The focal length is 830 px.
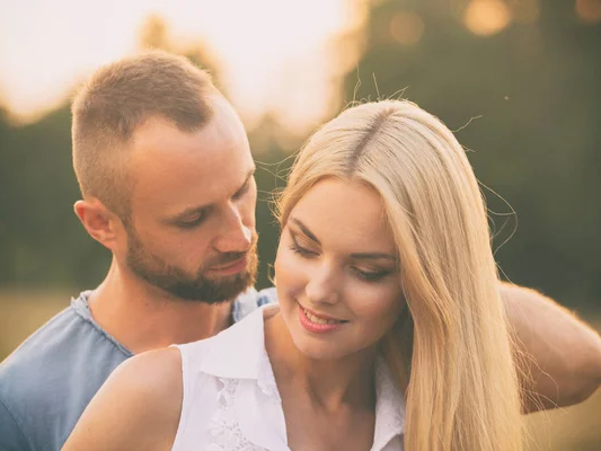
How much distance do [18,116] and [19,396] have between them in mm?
13234

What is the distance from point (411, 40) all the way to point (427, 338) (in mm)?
15415

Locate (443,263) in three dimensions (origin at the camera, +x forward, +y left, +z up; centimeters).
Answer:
(237, -41, -11)

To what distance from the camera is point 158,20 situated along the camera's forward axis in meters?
13.9

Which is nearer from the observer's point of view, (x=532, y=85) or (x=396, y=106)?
(x=396, y=106)

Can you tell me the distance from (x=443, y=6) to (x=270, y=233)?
6.96m

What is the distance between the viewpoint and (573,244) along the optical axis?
50.4 ft

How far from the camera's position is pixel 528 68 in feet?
53.5

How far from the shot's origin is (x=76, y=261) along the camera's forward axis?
15.9 meters

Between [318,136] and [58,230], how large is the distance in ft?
48.3

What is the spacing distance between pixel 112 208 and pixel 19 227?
14239 mm

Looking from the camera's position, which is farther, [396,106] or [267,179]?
[267,179]

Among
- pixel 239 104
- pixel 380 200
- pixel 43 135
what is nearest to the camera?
pixel 380 200

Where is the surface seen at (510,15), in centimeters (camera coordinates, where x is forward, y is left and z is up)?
(1632, -416, 417)

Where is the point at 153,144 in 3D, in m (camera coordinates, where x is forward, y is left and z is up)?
(3.10, 0.55, 0.30)

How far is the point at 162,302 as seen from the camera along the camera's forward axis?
10.9 feet

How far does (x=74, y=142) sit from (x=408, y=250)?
179cm

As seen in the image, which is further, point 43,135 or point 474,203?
point 43,135

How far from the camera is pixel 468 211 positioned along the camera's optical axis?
2.41 m

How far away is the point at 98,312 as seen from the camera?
3312mm

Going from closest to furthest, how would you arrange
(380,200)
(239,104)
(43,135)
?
(380,200) < (239,104) < (43,135)

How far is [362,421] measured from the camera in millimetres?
2553

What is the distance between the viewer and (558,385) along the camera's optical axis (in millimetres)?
3000
